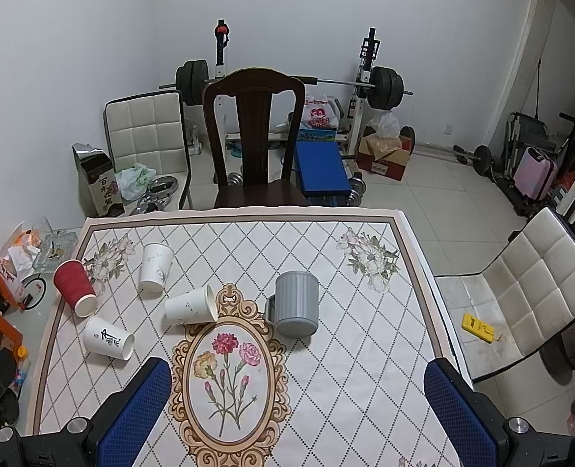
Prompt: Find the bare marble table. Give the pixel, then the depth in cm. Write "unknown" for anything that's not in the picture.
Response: unknown

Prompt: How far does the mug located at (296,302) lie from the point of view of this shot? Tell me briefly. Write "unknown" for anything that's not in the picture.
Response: Roughly 51.2 cm.

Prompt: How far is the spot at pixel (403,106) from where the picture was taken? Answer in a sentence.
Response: It's 231.9 cm away.

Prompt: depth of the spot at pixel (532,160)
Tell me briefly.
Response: Estimated at 195.6 cm.

